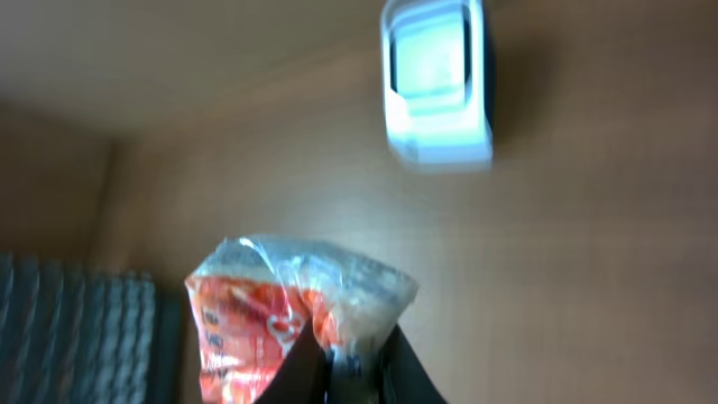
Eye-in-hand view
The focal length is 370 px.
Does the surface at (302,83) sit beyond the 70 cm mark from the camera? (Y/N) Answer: N
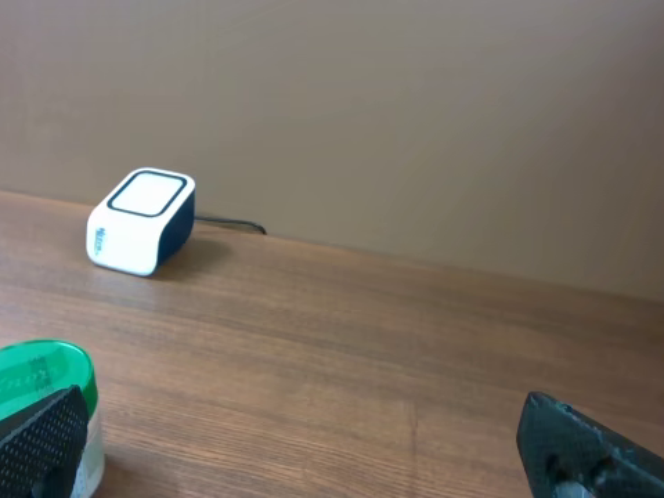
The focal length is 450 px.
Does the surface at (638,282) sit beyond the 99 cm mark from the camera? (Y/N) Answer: N
